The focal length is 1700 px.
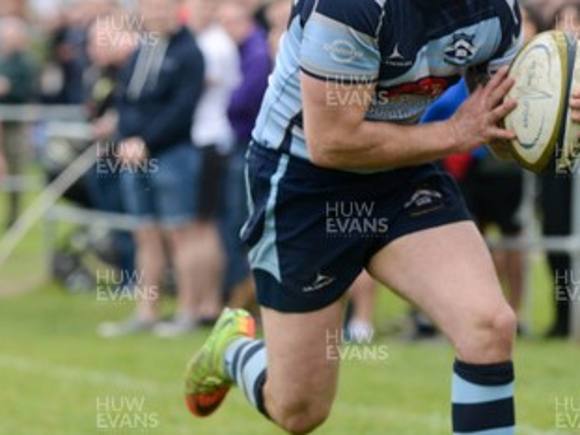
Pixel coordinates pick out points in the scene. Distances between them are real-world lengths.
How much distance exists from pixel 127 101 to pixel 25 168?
10.7 metres

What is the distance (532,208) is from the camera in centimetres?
1234

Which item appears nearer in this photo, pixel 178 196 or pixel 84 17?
pixel 178 196

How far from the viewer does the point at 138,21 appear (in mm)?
14245

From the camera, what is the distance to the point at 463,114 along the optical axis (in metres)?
5.66

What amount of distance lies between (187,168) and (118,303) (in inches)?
104

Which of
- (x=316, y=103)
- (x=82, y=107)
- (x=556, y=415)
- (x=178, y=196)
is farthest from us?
(x=82, y=107)

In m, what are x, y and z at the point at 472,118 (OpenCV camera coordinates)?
(0.61, -0.33, 5.64)

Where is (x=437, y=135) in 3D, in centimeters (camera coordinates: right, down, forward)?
(49, -27, 559)

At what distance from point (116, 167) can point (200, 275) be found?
1.65 meters

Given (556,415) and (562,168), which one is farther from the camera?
(556,415)

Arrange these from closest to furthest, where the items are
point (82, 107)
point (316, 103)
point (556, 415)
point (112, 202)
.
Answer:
point (316, 103) → point (556, 415) → point (112, 202) → point (82, 107)

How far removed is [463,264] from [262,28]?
803 cm

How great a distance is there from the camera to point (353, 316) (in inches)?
510

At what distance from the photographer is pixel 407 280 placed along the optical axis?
224 inches

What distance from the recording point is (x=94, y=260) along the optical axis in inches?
644

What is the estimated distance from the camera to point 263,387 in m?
6.22

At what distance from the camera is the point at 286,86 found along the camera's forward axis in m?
5.94

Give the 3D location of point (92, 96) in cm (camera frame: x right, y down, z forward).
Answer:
(-181, -111, 1568)

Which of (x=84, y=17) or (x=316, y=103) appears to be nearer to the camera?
(x=316, y=103)

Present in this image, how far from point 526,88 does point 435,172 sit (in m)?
0.52

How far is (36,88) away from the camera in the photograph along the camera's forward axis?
73.1 feet

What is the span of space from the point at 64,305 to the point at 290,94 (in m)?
9.50
